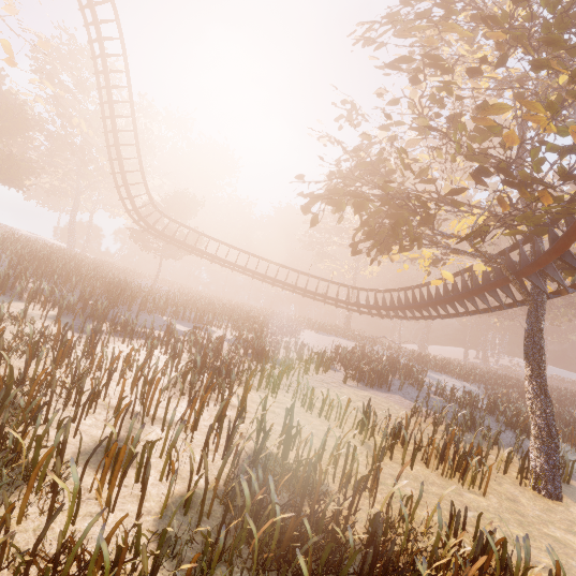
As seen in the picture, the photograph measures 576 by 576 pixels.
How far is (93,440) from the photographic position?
686cm

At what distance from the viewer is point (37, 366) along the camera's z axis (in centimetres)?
835

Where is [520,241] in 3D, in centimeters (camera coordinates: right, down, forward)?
(824, -165, 1241)

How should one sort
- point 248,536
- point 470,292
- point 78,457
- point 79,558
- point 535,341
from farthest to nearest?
1. point 470,292
2. point 535,341
3. point 78,457
4. point 248,536
5. point 79,558

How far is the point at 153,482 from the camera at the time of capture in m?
6.14

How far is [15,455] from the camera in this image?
5241mm

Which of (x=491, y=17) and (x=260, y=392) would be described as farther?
(x=260, y=392)

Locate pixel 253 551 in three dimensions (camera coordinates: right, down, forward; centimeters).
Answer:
(-50, 377, 495)

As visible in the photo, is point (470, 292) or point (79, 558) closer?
point (79, 558)

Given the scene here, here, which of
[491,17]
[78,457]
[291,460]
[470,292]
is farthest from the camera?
[470,292]

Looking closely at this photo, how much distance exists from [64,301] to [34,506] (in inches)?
417

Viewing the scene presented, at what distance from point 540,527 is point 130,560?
9.64 metres

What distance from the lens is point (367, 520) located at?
6875 mm

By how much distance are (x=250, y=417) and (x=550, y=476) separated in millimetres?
9389

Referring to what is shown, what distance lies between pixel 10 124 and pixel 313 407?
3809cm

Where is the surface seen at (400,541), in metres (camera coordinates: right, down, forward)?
(2.05, 4.63, 6.41)

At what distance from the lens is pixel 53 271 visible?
19.7 meters

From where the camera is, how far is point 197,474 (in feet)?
21.9

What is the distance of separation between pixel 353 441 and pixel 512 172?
8.74 metres

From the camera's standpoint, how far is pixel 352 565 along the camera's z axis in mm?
5283

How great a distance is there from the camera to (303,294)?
30.2 meters

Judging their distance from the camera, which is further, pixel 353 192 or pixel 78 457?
pixel 353 192

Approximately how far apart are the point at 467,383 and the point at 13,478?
35912 millimetres
